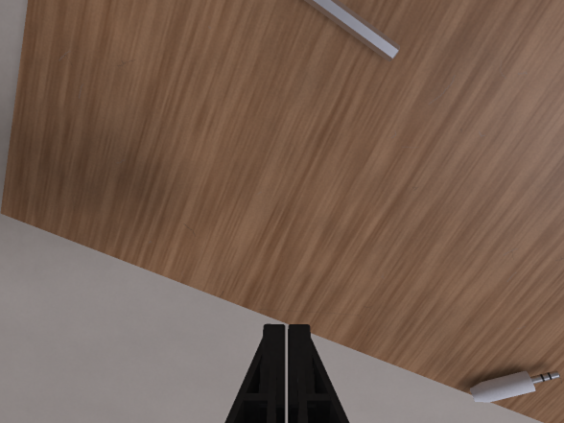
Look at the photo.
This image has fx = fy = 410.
front-most of the plug at 508,386, the spot at pixel 121,36 ... The spot at pixel 121,36.
dist the spot at pixel 225,141 to the plug at 508,386 ... 189 millimeters.
depth of the spot at pixel 298,198 ... 181 millimeters.
